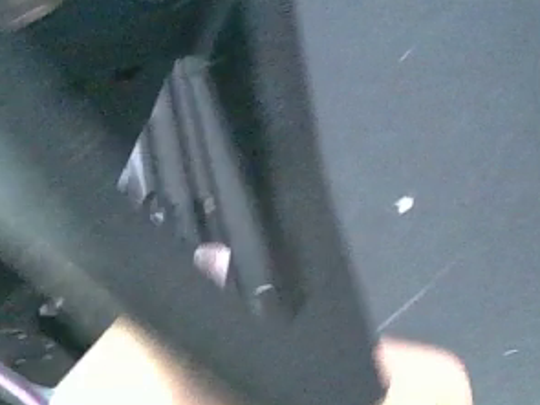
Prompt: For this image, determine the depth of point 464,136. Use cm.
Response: 33.7 centimeters.

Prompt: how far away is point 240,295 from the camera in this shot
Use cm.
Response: 8.3 centimeters.

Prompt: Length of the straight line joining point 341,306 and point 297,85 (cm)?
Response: 3.2 centimeters.

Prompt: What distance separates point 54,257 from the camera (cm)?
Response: 7.9 centimeters.

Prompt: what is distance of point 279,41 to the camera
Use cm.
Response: 10.2 centimeters.

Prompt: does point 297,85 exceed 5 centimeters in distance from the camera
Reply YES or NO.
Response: YES.

